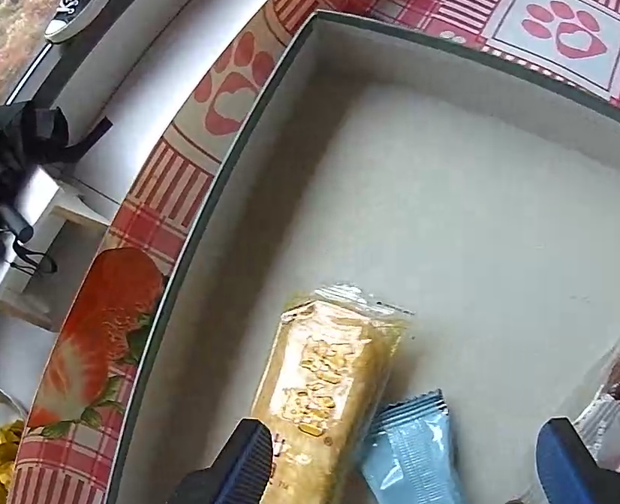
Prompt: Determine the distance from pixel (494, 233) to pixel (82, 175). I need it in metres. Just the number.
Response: 1.027

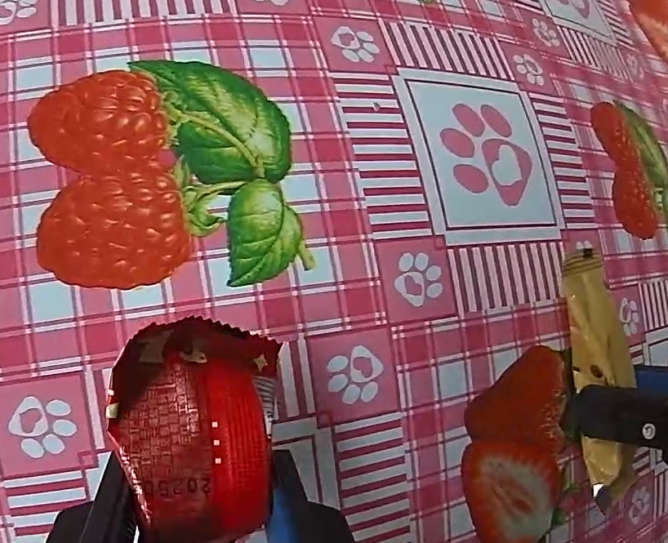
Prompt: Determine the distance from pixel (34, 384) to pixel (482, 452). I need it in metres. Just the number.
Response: 0.165

